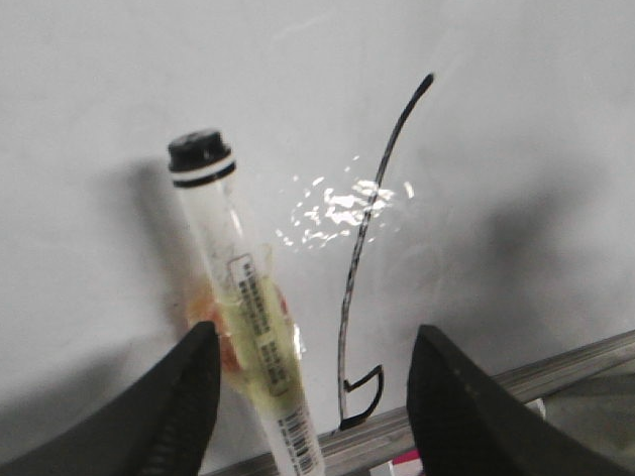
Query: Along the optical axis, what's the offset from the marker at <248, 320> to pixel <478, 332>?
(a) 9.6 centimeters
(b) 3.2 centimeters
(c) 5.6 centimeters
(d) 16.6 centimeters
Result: (a) 9.6 centimeters
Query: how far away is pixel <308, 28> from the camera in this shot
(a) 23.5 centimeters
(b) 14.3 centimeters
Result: (b) 14.3 centimeters
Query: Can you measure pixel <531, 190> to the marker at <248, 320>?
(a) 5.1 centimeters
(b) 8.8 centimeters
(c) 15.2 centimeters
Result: (c) 15.2 centimeters
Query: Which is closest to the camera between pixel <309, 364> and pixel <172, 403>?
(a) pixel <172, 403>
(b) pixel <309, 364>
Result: (a) pixel <172, 403>
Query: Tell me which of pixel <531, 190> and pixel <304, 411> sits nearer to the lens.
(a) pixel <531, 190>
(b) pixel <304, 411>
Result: (b) pixel <304, 411>
